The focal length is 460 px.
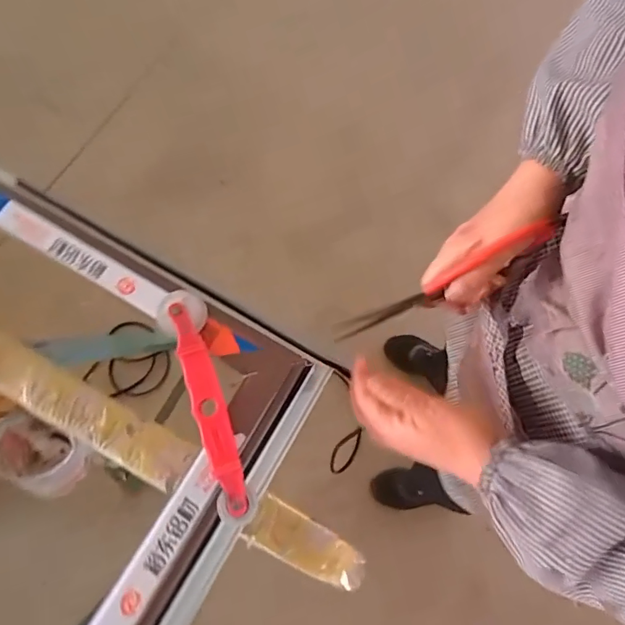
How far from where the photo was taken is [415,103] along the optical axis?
0.760m

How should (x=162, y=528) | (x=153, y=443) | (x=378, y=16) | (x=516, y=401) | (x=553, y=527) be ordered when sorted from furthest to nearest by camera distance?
1. (x=378, y=16)
2. (x=153, y=443)
3. (x=516, y=401)
4. (x=162, y=528)
5. (x=553, y=527)

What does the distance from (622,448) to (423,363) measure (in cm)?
102.6

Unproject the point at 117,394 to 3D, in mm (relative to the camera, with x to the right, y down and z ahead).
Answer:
(-554, 234, 1321)

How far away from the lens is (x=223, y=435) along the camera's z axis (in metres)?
0.386

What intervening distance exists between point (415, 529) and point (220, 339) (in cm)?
123.2

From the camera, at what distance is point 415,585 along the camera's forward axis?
4.476 feet

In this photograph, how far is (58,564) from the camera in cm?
149.7

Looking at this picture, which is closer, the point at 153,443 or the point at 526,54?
the point at 153,443

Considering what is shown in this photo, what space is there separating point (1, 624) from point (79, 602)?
8.42 inches

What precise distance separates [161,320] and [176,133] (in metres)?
1.470

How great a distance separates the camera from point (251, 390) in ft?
1.352

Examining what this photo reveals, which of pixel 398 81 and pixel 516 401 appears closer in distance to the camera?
pixel 516 401

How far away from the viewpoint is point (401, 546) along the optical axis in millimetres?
1395

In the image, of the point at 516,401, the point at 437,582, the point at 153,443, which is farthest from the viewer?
the point at 437,582

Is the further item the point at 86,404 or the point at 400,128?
the point at 400,128

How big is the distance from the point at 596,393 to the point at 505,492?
9.6cm

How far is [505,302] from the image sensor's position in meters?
0.419

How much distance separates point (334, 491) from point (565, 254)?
1.229 meters

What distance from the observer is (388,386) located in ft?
1.174

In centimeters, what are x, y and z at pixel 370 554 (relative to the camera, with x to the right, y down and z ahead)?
(17.3, 71.8, 138.1)

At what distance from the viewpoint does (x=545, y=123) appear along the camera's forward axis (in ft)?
1.119

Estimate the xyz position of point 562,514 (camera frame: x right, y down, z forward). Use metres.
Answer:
(0.160, 0.129, 0.297)
